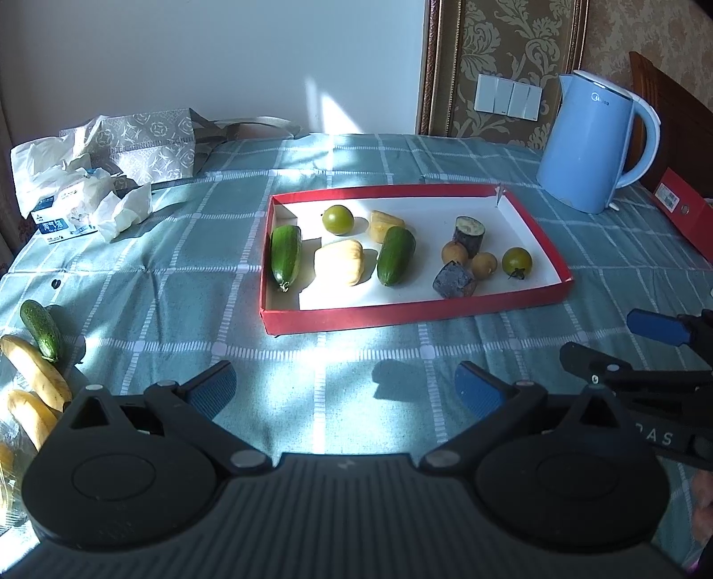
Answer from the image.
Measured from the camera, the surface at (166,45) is 464 millimeters away.
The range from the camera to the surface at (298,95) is 596 millimeters.
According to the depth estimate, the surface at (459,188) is 418 millimeters from the camera.
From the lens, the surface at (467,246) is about 333 millimeters away.
